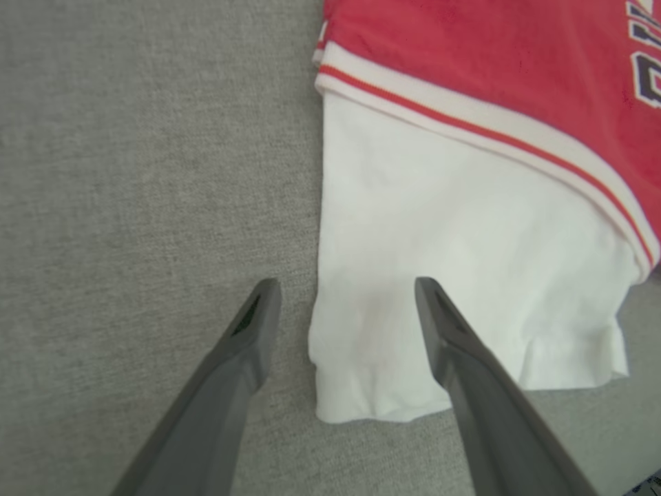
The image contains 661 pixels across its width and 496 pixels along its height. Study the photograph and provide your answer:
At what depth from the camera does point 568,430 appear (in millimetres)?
157

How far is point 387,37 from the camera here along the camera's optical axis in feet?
0.402

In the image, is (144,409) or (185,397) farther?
(144,409)

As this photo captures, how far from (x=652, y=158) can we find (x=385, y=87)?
0.137 metres

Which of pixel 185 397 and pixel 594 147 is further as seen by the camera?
pixel 594 147

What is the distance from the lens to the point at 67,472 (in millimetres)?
104

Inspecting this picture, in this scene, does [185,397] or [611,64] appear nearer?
[185,397]

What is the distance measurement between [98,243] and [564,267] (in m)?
0.168

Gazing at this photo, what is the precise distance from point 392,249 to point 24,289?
120mm

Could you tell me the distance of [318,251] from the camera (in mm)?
129

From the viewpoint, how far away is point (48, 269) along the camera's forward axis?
109mm

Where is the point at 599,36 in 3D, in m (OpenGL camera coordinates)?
(0.122, 0.097, -0.142)

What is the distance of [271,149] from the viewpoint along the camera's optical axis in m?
0.130

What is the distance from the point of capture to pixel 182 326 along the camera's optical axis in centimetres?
11.5

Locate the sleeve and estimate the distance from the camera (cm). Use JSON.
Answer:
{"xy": [453, 276], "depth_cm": 12.6}

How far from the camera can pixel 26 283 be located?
107mm

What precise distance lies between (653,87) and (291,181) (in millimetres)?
174

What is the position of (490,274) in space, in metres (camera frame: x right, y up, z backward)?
(0.063, -0.010, -0.127)
